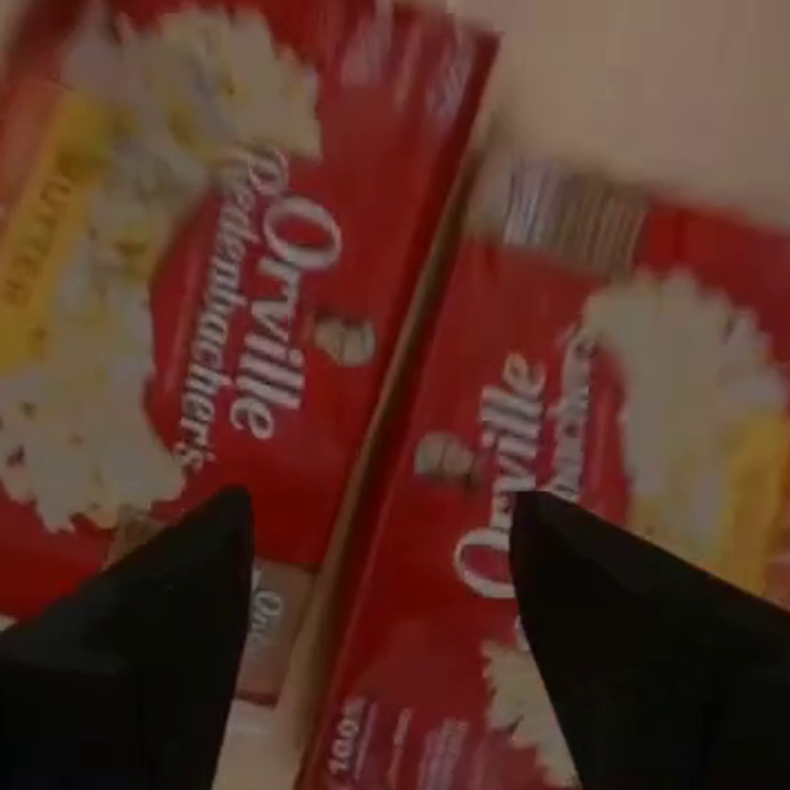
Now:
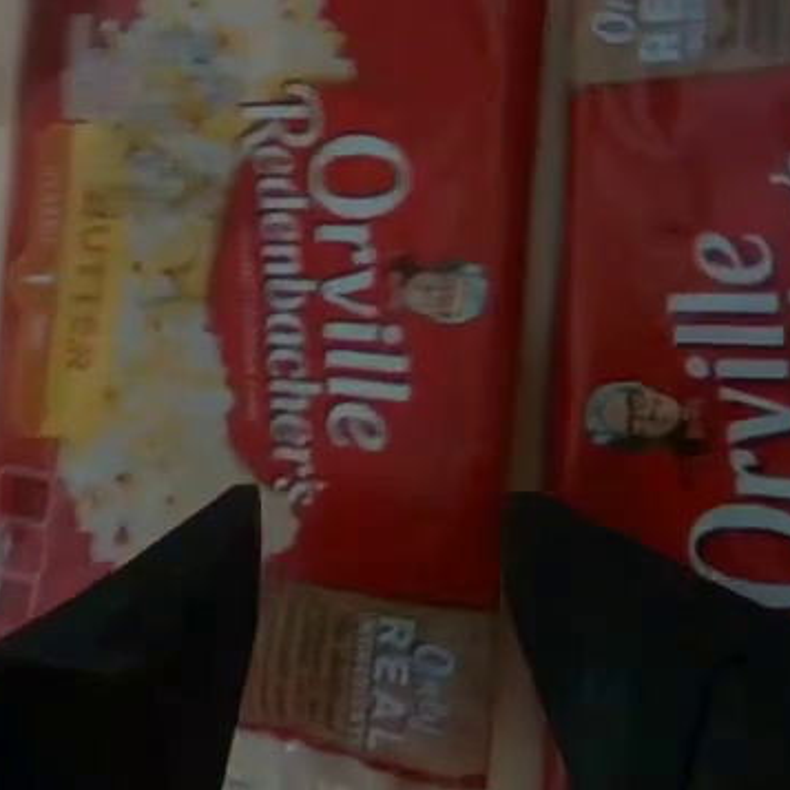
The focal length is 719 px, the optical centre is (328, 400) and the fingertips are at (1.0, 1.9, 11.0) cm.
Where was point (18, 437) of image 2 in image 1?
out of view
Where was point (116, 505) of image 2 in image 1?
[17, 431]
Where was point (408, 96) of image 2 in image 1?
[354, 191]
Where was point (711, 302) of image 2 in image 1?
[506, 399]
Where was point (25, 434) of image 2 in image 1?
out of view
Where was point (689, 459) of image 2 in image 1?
[470, 494]
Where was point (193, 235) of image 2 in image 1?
[153, 226]
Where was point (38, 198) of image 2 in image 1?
[10, 136]
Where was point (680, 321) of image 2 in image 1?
[486, 405]
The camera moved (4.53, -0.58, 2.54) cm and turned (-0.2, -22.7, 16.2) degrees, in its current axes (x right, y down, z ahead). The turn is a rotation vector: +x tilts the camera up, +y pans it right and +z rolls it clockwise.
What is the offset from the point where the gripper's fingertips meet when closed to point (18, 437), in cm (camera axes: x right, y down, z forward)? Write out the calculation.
Same point in image 1: out of view, so can't triangulate
Depth by eye: about 14.2 cm
Right of the camera = (x - centre x) * depth / focal length = (18 - 328) * 14.2 / 719 = -6.1 cm
Down from the camera = (y - centre y) * depth / focal length = (437 - 400) * 14.2 / 719 = 0.7 cm
From the fingertips = (right, down, depth) - fingertips = (-6.1, 0.7, 14.2) - (1.0, 1.9, 11.0) = (-7.1, -1.2, 3.2) cm
Would the fingertips close on that exact spot? no
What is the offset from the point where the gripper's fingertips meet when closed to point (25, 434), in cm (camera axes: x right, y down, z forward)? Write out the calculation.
Same point in image 1: out of view, so can't triangulate
Depth by eye: about 14.1 cm
Right of the camera = (x - centre x) * depth / focal length = (25 - 328) * 14.1 / 719 = -5.9 cm
Down from the camera = (y - centre y) * depth / focal length = (434 - 400) * 14.1 / 719 = 0.7 cm
From the fingertips = (right, down, depth) - fingertips = (-5.9, 0.7, 14.1) - (1.0, 1.9, 11.0) = (-6.9, -1.2, 3.1) cm
Would the fingertips close on that exact spot? no
